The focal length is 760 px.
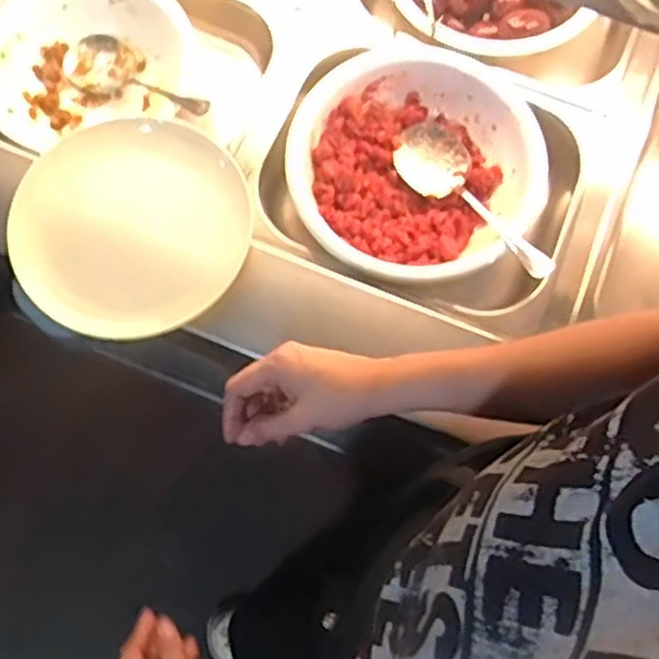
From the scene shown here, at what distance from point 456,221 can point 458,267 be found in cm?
6.2

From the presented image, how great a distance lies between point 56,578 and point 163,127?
1113mm

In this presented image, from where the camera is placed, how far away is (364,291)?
71.8 centimetres

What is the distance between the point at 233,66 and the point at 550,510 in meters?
0.680

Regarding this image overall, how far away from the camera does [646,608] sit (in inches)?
10.64

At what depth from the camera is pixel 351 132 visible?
799 millimetres

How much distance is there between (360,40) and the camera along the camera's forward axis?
82.4 centimetres

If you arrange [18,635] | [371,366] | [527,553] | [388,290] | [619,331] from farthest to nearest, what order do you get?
[18,635]
[388,290]
[371,366]
[619,331]
[527,553]

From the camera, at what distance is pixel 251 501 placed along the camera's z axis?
1497mm

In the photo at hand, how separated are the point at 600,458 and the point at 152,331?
0.472m

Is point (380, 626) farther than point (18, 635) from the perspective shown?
No

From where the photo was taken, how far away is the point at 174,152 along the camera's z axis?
2.365ft

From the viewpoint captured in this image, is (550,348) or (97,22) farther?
(97,22)

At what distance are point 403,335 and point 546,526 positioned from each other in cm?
42.5

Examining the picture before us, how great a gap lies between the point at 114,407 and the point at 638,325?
1.160 m

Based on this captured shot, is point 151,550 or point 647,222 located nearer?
point 647,222

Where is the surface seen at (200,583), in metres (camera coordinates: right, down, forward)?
(-0.255, 0.501, 1.523)

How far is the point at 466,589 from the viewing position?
34.0 centimetres

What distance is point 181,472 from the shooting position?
150.2 centimetres

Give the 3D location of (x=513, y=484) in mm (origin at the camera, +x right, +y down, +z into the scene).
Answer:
(83, 70, 349)

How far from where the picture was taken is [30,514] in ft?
4.895

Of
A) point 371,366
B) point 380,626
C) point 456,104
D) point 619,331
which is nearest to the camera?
point 380,626

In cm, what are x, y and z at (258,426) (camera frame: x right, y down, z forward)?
(-5.5, 7.5, 59.5)
